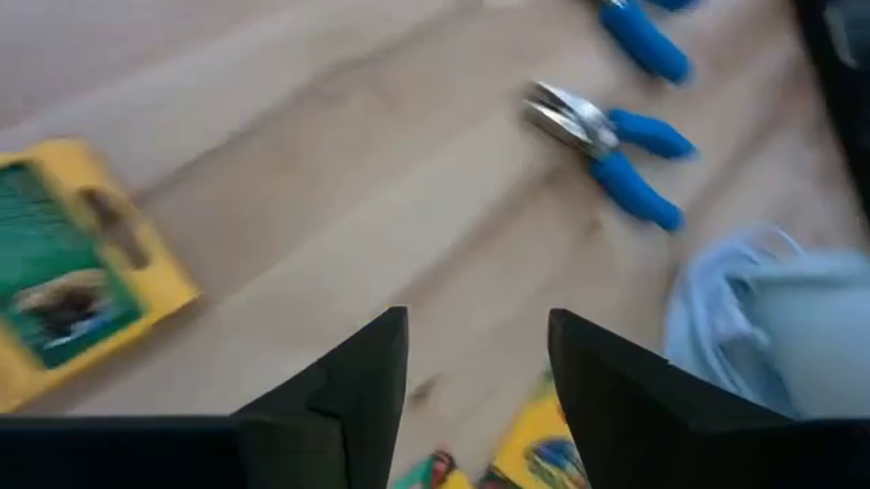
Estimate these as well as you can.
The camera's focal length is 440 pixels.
### What is the fingertip distance to the boxy yellow-and-green crayon box near (75, 272)?
Something like 136 millimetres.

### In the left-right direction, how far is the pliers near (605, 141) from the fingers?
For the pliers near (605, 141): 87 millimetres to the right.

### How much up or down, in end-effector terms, separates the jaws' aim from the pliers near (605, 141)?
Shift 26 millimetres up to line up.

